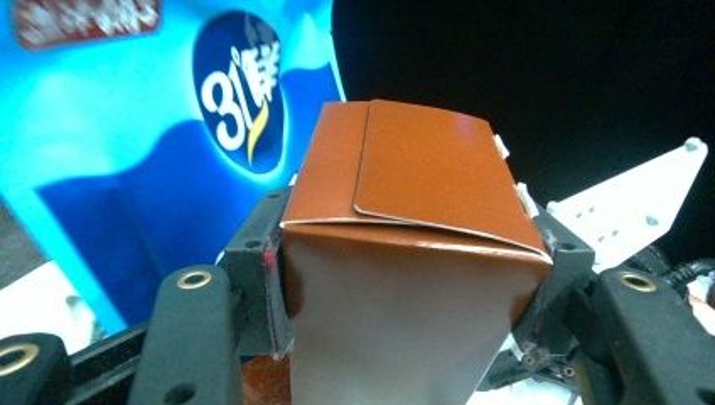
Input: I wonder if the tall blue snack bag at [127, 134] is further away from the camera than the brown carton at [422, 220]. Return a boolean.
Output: True
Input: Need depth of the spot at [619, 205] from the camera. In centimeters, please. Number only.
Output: 20.1
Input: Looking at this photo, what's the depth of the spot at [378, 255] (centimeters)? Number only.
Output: 7.4
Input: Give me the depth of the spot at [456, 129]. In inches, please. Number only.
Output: 4.8
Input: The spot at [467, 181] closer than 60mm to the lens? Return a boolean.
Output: False
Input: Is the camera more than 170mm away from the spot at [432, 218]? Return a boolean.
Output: False
